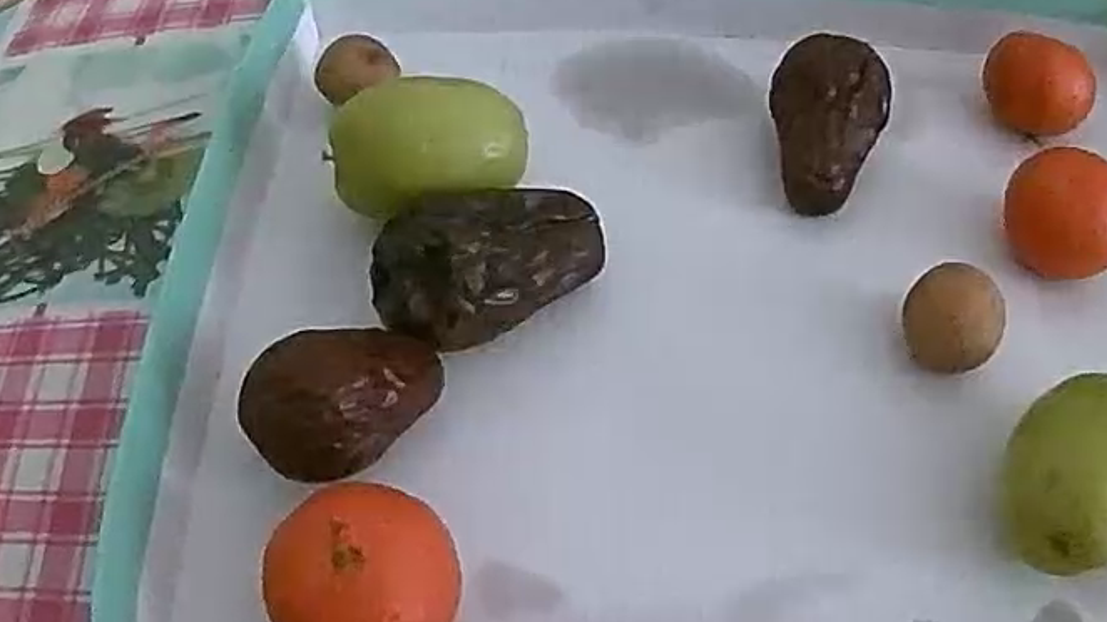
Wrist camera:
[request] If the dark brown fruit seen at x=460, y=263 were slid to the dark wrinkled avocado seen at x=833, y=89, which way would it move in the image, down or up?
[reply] up
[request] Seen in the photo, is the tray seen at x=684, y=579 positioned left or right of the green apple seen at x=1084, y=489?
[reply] left
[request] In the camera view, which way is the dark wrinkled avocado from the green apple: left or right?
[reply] left
